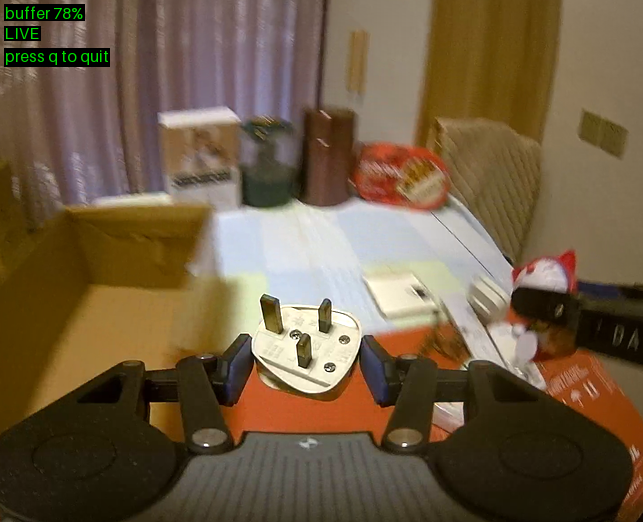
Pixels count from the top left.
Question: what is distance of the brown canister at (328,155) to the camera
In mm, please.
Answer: 613mm.

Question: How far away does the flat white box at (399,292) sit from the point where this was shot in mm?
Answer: The camera is 464mm from the flat white box at (399,292).

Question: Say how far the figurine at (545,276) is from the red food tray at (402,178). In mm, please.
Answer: Around 544mm, point to point.

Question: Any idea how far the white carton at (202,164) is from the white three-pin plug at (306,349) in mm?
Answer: Straight line: 491mm.

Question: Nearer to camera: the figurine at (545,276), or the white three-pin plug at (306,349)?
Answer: I'd say the white three-pin plug.

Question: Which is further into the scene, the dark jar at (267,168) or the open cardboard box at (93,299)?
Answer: That would be the dark jar.

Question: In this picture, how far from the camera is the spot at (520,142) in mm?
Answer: Roughly 774mm.

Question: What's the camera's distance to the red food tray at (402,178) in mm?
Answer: Depth: 670mm.

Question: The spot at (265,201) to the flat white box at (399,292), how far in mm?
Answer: They're about 313mm apart.

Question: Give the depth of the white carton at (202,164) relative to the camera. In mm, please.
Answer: About 533mm.

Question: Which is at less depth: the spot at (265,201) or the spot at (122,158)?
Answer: The spot at (265,201), I think.

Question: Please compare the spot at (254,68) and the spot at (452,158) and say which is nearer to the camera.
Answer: Closer: the spot at (452,158)

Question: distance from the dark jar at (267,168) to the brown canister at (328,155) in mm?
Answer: Roughly 117mm.

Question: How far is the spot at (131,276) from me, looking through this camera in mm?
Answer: The spot at (131,276) sits about 391mm away.

